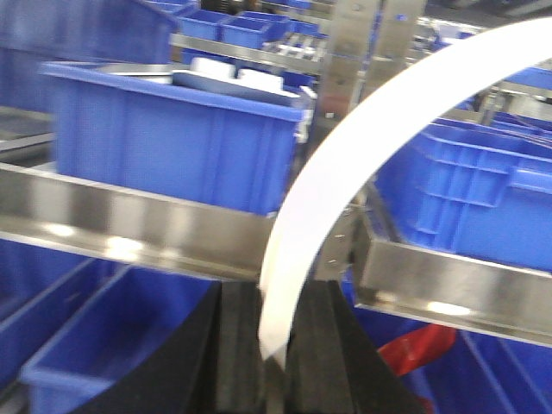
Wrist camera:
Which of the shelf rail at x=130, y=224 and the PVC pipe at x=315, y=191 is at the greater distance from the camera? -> the shelf rail
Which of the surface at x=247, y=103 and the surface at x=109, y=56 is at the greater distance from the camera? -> the surface at x=109, y=56
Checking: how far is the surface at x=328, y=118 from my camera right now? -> 23.4 in
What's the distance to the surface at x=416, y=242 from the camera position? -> 23.8 in
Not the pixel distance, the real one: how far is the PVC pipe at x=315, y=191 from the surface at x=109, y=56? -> 37.4 in
